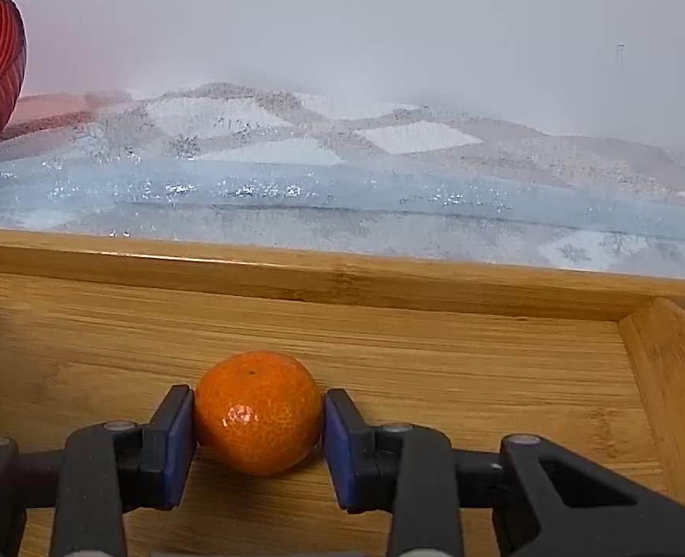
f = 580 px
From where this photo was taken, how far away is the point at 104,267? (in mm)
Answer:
Roughly 219 millimetres.
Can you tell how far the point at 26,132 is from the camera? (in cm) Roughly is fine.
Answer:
Roughly 38 centimetres.
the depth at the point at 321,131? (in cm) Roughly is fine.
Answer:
Roughly 41 centimetres.
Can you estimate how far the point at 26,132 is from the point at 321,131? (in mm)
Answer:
Roughly 221 millimetres.
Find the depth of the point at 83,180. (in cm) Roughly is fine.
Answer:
Roughly 29 centimetres.
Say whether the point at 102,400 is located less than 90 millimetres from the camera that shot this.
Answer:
Nope.
